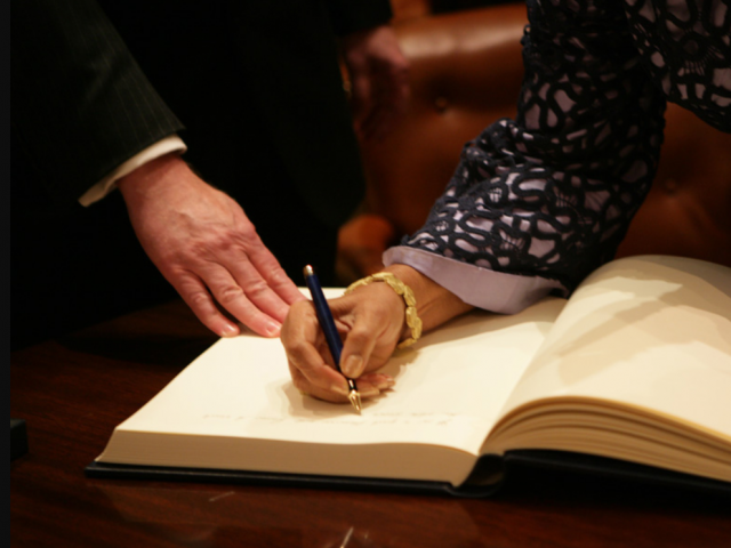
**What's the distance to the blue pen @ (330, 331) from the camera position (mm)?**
827 mm.

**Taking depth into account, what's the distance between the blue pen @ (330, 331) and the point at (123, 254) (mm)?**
520 mm.

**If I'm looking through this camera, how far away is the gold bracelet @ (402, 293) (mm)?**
890 mm.

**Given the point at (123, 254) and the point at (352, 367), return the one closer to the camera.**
The point at (352, 367).

